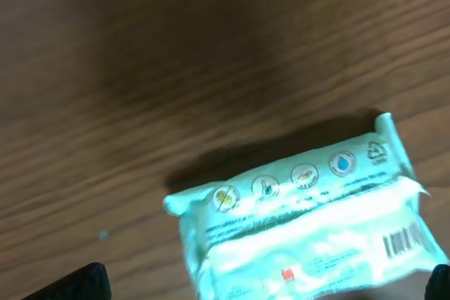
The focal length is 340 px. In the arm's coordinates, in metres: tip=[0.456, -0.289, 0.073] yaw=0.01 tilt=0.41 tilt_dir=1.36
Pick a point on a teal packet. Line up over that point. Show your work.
Teal packet: pixel (305, 230)
Going straight down, the gripper lands at: (251, 233)
Offset right in the picture ≈ 0.025 m
Offset up in the picture ≈ 0.001 m
Picture right, in the arm's axes = (cos(yaw), sin(yaw)) = (cos(0.01), sin(0.01)) = (1.000, 0.010)
Picture up, in the arm's axes = (-sin(yaw), cos(yaw)) = (-0.010, 1.000)
Move = offset right * picture right + offset up * picture up = 0.025 * (1.000, 0.010) + 0.001 * (-0.010, 1.000) = (0.025, 0.001) m
Goal = tip + move = (0.456, -0.289) + (0.025, 0.001) = (0.481, -0.288) m
Distance to move = sqrt(0.025^2 + 0.001^2) = 0.025 m
Lined up already (within 0.02 m)? 0.025 >= 0.02, so no
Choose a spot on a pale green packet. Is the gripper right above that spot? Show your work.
Pale green packet: pixel (232, 211)
Going straight down, the gripper lands at: (251, 233)
Offset right in the picture ≈ -0.008 m
Offset up in the picture ≈ 0.009 m
Picture right, in the arm's axes = (cos(yaw), sin(yaw)) = (cos(0.01), sin(0.01)) = (1.000, 0.010)
Picture up, in the arm's axes = (-sin(yaw), cos(yaw)) = (-0.010, 1.000)
Move = offset right * picture right + offset up * picture up = -0.008 * (1.000, 0.010) + 0.009 * (-0.010, 1.000) = (-0.008, 0.009) m
Goal = tip + move = (0.456, -0.289) + (-0.008, 0.009) = (0.448, -0.280) m
Distance to move = sqrt((-0.008)^2 + 0.009^2) = 0.012 m
Lined up (within 0.02 m)? 0.012 < 0.02, so yes
